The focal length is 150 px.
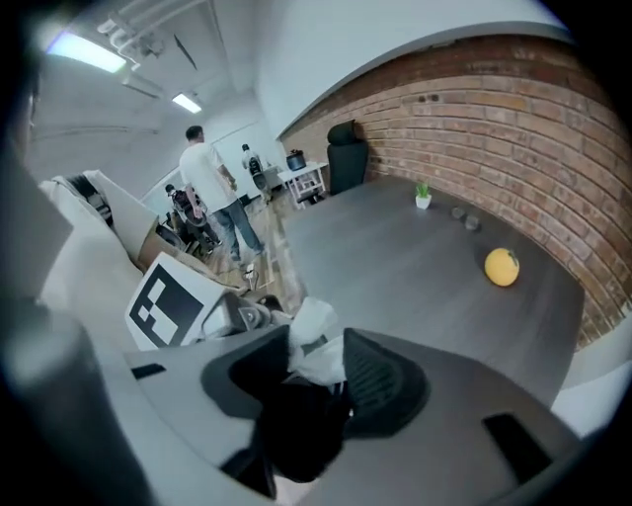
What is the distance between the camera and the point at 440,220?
0.460 metres

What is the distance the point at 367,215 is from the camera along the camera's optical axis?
2.020 feet

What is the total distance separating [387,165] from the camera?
86.9 cm

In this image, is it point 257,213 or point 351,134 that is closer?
point 351,134

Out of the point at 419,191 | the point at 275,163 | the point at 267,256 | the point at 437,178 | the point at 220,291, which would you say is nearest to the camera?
the point at 220,291

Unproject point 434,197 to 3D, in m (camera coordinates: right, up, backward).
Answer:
(0.542, 0.268, -0.571)

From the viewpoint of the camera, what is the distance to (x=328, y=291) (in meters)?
0.414

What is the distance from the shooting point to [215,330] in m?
0.083

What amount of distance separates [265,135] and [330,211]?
13.892 ft

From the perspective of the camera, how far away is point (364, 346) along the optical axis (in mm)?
75

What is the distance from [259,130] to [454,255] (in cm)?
481.8

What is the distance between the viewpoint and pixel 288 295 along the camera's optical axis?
132.0 centimetres

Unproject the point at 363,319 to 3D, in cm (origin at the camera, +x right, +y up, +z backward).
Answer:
(10.7, -15.4, -32.6)

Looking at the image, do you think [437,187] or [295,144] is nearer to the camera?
[437,187]

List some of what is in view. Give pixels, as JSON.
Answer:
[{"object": "black case", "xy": [295, 434]}]

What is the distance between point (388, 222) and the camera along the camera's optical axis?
0.540m

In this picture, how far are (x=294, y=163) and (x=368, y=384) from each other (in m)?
2.239

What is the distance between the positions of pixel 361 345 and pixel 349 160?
1.230 meters
